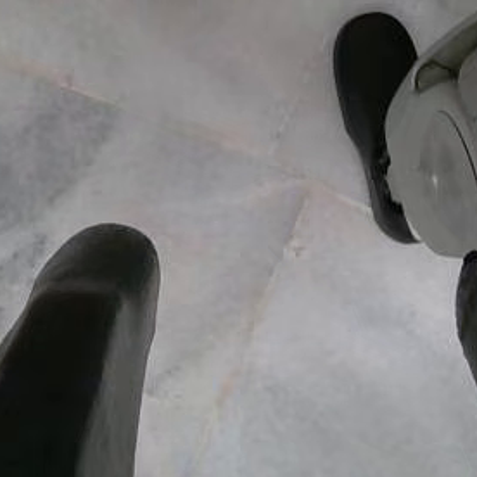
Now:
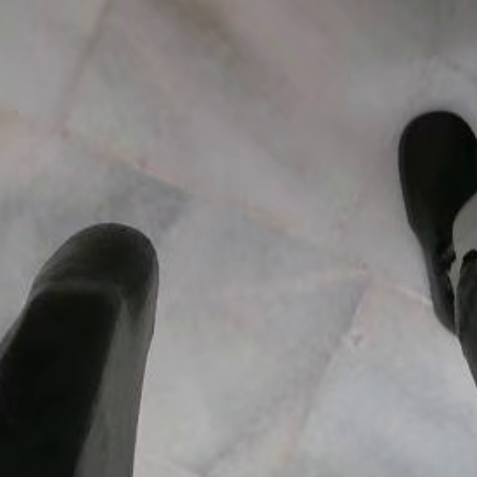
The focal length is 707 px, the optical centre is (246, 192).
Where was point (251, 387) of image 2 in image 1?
[194, 305]
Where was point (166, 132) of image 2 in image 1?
[92, 46]
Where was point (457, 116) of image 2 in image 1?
[391, 17]
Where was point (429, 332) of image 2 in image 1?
[370, 240]
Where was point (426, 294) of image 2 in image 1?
[365, 202]
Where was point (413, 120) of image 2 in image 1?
[347, 23]
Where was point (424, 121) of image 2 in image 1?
[358, 24]
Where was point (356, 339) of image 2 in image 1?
[298, 251]
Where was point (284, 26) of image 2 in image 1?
out of view
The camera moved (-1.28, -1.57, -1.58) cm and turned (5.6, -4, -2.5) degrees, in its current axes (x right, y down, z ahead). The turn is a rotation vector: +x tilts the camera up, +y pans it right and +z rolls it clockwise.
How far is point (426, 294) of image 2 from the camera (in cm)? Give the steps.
Same point in image 1: (365, 202)
Lens distortion: small
With the camera's turn undone = (365, 202) rotated by (-5.6, 4, 2.5) degrees = (415, 278)
Disparity in y = 278 - 294 = -16 px
Pixels from centre = 278 - 192 = 86 px
Depth = (focal length * move down - pixels from centre * move ahead) / disparity = (707 * (-1.57) - 86 * (-1.58)) / (-16) = (-1109.99 - (-135.88)) / (-16) = -974.11 / (-16) = 60.9 cm
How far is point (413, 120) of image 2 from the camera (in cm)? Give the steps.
Same point in image 1: (347, 23)
Lens distortion: small
With the camera's turn undone = (347, 23) rotated by (-5.6, 4, 2.5) degrees = (401, 99)
Disparity in y = 99 - 120 = -21 px
Pixels from centre = 99 - 192 = -93 px
Depth = (focal length * move down - pixels from centre * move ahead) / disparity = (707 * (-1.57) - (-93) * (-1.58)) / (-21) = (-1109.99 - 146.94) / (-21) = -1256.93 / (-21) = 59.9 cm
